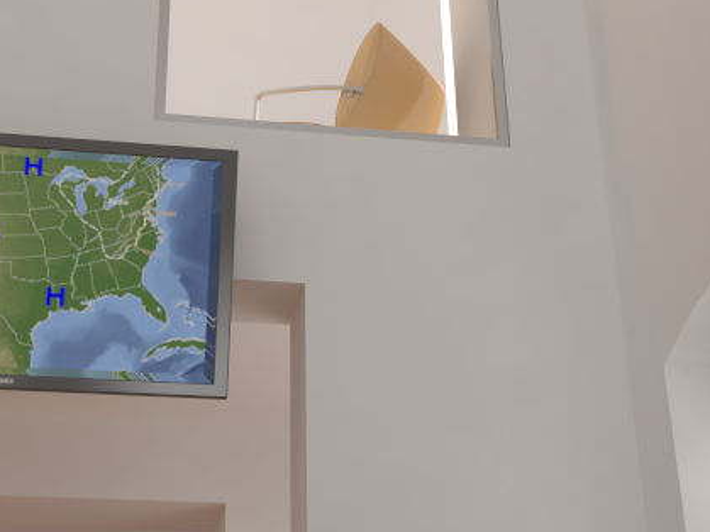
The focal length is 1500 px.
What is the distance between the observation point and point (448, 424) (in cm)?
498

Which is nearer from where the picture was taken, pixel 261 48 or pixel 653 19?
pixel 653 19

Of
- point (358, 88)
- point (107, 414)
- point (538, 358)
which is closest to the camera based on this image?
point (538, 358)

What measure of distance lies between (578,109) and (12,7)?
212 centimetres

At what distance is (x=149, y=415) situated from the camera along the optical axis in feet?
24.0

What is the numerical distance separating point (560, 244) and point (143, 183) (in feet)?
4.95

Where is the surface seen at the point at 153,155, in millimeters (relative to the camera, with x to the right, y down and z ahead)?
(-660, -364, 4907)

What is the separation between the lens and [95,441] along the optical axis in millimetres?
7277

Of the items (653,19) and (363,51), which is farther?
(363,51)

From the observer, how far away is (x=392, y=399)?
498 cm

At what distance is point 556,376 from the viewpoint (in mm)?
5125

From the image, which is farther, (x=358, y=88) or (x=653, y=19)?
(x=358, y=88)

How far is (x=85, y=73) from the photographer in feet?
17.4

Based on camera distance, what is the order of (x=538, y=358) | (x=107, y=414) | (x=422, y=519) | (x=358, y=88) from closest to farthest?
(x=422, y=519), (x=538, y=358), (x=358, y=88), (x=107, y=414)

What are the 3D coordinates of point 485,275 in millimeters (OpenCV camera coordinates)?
(455, 31, 5250)

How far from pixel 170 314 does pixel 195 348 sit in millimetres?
136

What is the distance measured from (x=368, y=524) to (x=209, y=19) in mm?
1973

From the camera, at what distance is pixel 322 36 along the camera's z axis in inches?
220

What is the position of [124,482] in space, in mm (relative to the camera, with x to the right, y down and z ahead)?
(-1095, 1023, 7217)

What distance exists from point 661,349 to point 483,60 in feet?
4.64

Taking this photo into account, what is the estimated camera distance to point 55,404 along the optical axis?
282 inches

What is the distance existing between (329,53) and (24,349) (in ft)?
5.39

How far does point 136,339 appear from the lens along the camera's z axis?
15.7 ft
